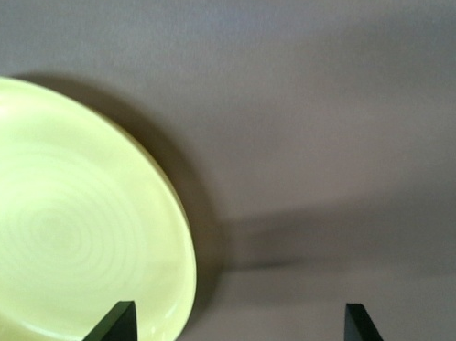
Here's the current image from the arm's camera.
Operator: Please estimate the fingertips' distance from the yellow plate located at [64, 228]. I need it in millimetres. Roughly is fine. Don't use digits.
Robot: one hundred fifteen millimetres
